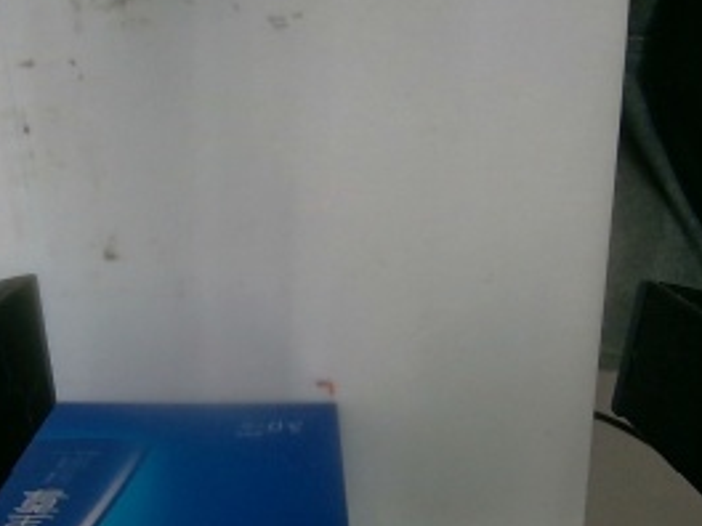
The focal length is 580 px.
By how much does the camera's distance to point x=240, y=57 exceed its distance to the carton located at x=176, y=508 in millimetres? 57 millimeters.
Measure the carton located at x=176, y=508 to point x=344, y=99, straight line. I need it in millimetres. 199 millimeters.
Distance from point x=551, y=354 to point x=83, y=346 in millimetres? 251 millimeters.
Please report the distance between the lens and point x=283, y=264. I need it in millimetres. 298 millimeters.
Where along the depth axis is point x=344, y=99, counting from the camera in millimetres? 283 millimeters.
is the camera less than 200 millimeters away from point x=83, y=346
Reply YES or NO. NO.
How far would I have to move to get from point x=283, y=264 to point x=612, y=38 in a straight line in millimetres? 187 millimeters.
